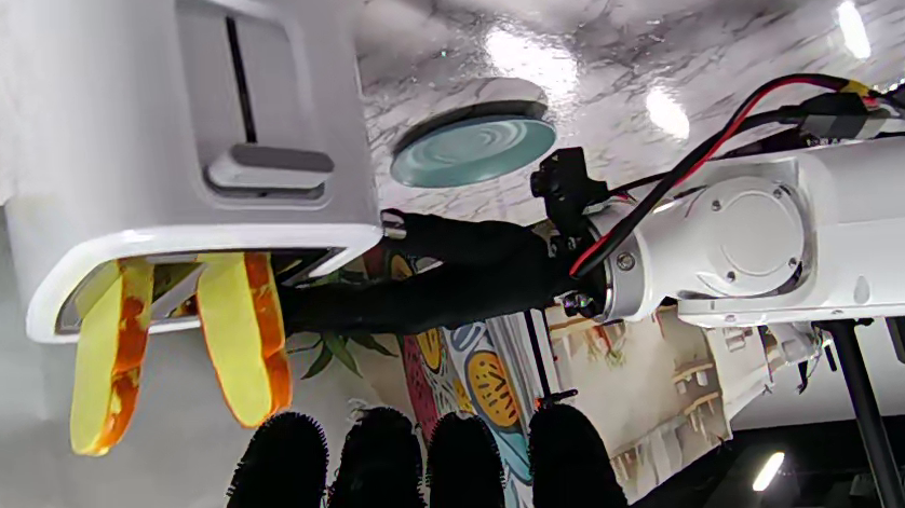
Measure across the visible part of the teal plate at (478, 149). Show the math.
Actual size ~ 17.7 cm
Edge pixels: (392, 174), (553, 127)
Size in pixels = sqrt((553 - 392)**2 + (174 - 127)**2) = 168 px
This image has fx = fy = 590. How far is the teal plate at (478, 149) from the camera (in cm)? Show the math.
Distance from the camera = focal length * actual size / size in pixels = 590 * 17.7 / 168 = 62.2 cm
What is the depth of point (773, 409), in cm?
511.9
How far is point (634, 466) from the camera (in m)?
2.957
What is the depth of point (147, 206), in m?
0.203
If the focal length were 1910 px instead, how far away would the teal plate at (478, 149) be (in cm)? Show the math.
Distance from the camera = focal length * actual size / size in pixels = 1910 * 17.7 / 168 = 201.2 cm
